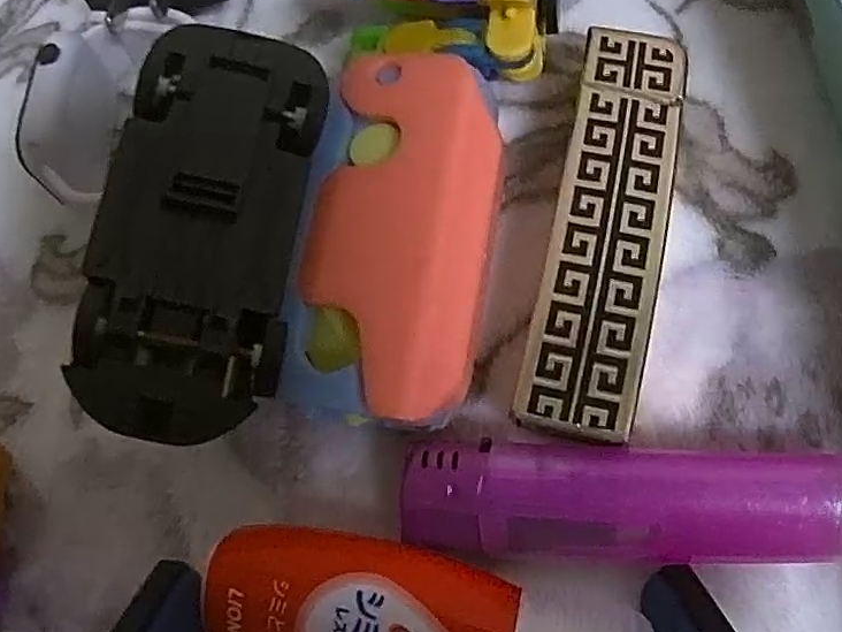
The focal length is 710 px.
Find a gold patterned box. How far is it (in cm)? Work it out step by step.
Pixel: (605, 237)
Opposite edges: (552, 225), (664, 247)
Span in pixels = √((664 − 552)² + (247 − 225)²) = 114 px
Actual span ≈ 2.0 cm
Distance = focal length × actual span / span in pixels = 710 × 2.0 / 114 = 12.5 cm
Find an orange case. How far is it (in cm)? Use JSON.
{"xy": [404, 249], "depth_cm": 11.6}
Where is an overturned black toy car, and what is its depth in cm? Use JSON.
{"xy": [197, 237], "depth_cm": 10.9}
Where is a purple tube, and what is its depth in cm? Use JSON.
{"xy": [634, 502], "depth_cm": 10.8}
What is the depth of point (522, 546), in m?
0.114
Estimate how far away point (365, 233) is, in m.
0.118
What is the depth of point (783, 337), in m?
0.120
